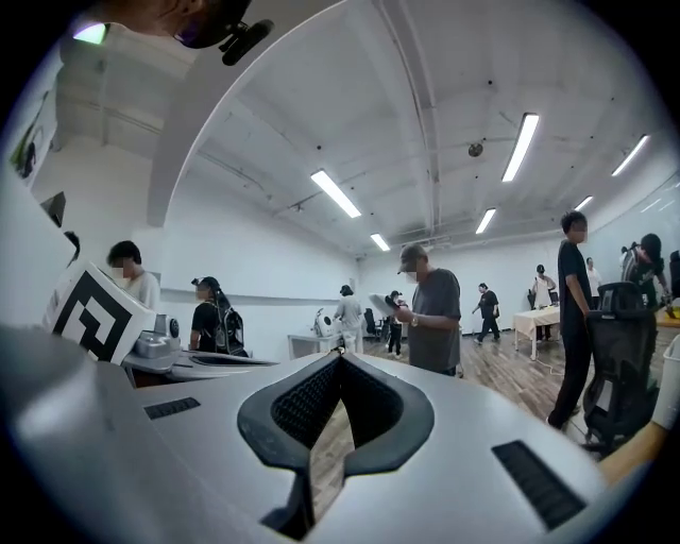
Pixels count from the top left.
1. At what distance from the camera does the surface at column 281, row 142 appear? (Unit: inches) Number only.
62.4
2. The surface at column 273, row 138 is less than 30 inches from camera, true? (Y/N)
N
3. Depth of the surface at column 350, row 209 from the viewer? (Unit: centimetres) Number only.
246.0
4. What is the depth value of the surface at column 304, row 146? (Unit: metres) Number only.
1.756
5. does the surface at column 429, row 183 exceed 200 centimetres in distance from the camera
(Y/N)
Y
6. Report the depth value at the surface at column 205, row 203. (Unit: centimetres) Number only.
163.4
